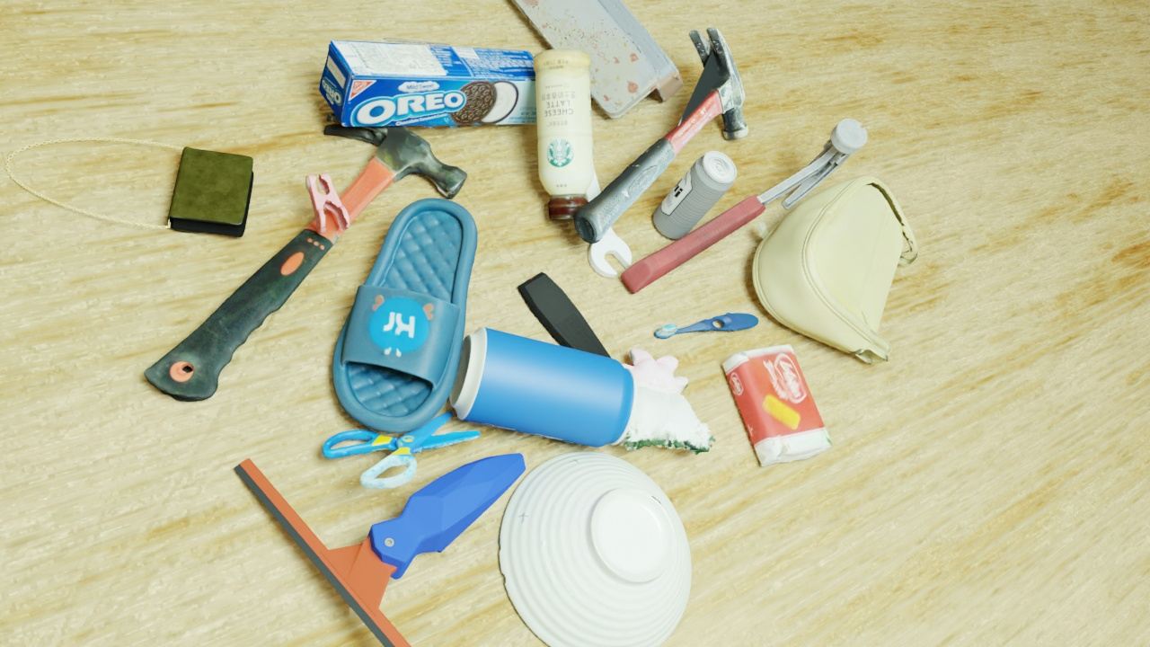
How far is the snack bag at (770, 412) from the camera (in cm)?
82.2
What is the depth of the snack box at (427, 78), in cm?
80.1
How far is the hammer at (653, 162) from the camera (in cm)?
87.7
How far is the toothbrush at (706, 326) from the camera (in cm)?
84.8
